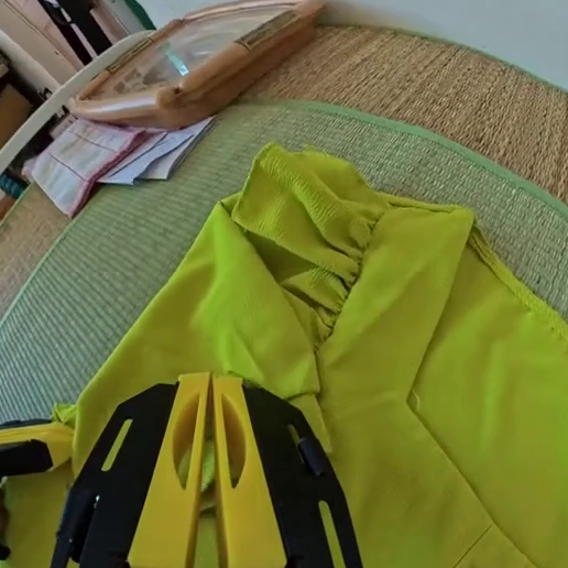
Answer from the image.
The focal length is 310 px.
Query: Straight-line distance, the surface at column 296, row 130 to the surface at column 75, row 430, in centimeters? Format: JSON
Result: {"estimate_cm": 35.5}
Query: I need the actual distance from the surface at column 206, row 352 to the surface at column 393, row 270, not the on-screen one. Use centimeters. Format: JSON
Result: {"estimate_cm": 12.8}
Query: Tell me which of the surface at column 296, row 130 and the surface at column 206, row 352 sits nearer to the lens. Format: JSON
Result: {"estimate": "surface at column 206, row 352"}
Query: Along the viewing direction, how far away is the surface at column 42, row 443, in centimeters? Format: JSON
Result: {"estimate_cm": 15.5}
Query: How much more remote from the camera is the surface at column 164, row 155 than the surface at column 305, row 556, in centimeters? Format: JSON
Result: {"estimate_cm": 30.8}
